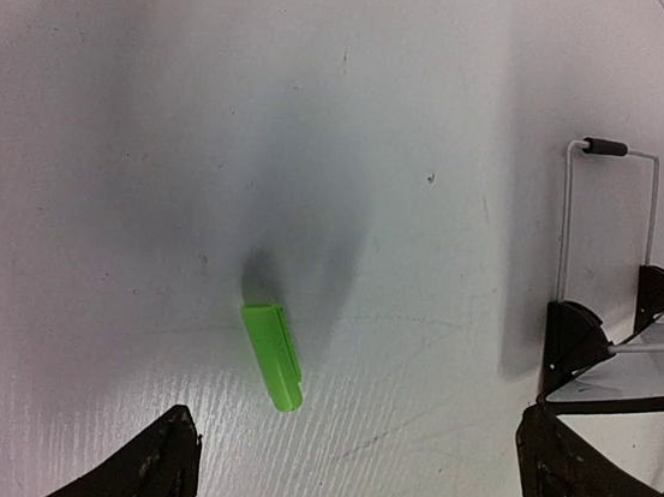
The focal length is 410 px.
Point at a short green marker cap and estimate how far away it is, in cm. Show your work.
Position in the image: (269, 336)
Edge pixels: (258, 362), (293, 350)
Size in the image = sqrt((293 - 258)**2 + (362 - 350)**2) = 37 px
Actual size ~ 1.3 cm
Depth = focal length * actual size / size in the image = 410 * 1.3 / 37 = 14.4 cm
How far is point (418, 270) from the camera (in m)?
0.176
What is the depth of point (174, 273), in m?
0.125
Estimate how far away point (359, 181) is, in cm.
16.0
